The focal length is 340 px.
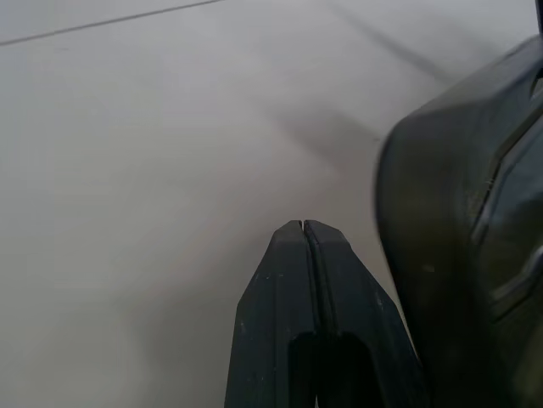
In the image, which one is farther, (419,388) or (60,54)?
(60,54)

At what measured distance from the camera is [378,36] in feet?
0.646

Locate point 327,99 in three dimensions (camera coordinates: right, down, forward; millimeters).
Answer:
(25, -47, 150)

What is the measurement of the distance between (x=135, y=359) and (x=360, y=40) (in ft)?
0.618

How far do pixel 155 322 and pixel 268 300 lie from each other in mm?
34

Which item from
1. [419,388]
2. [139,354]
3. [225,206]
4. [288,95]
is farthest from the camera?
[288,95]

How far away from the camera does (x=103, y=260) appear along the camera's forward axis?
90mm

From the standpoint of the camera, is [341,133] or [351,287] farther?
[341,133]

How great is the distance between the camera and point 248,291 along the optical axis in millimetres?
68

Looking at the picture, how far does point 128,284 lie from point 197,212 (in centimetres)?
2.9

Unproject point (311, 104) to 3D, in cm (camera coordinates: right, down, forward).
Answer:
(1.7, -4.4, 14.6)

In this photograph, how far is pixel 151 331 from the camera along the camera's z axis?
80 mm

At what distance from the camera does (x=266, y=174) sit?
119mm

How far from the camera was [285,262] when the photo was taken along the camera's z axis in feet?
0.232

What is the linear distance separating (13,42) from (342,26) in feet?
0.524

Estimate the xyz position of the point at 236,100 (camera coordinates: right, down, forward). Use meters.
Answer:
(-0.015, -0.043, 0.139)

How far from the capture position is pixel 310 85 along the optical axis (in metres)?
0.154

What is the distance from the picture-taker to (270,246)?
0.252ft

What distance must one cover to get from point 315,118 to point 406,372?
0.106m

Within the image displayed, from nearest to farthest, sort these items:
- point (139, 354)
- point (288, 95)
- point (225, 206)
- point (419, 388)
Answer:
point (419, 388) → point (139, 354) → point (225, 206) → point (288, 95)

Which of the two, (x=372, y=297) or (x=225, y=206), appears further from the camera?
(x=225, y=206)

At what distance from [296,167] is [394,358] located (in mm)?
78

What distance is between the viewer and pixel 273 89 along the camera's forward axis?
14.8 cm
